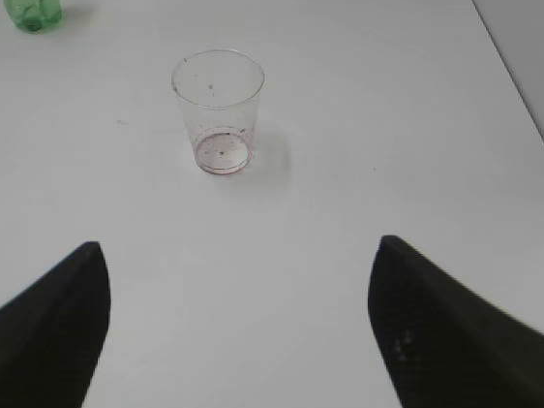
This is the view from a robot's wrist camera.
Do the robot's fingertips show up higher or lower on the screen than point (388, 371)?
In the image, the robot's fingertips appear higher than point (388, 371).

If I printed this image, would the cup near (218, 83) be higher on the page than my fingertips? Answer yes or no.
Yes.

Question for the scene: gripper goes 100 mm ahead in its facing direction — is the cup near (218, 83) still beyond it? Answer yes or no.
yes

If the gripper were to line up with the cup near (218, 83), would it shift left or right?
Left for the cup near (218, 83).

